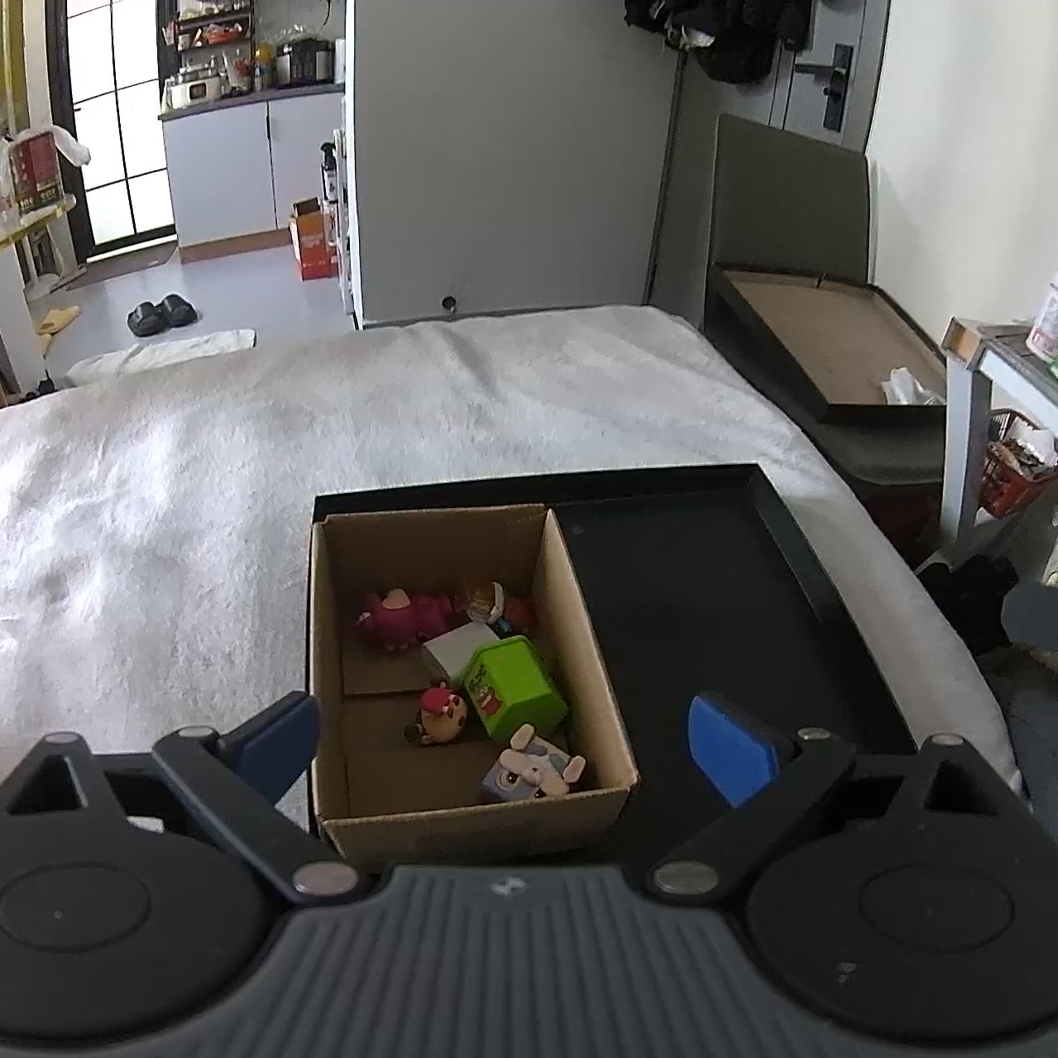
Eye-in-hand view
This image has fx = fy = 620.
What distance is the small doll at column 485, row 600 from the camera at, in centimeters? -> About 41.1 centimeters from the camera.
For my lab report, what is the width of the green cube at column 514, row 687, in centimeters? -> It measures about 4.8 centimeters.
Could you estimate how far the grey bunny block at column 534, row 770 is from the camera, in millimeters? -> Its depth is about 319 millimeters.
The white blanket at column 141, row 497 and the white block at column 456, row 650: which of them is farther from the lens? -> The farther one is the white blanket.
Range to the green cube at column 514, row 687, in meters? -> The camera is 0.347 meters from the green cube at column 514, row 687.
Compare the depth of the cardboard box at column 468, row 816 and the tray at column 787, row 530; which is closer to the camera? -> It's the cardboard box.
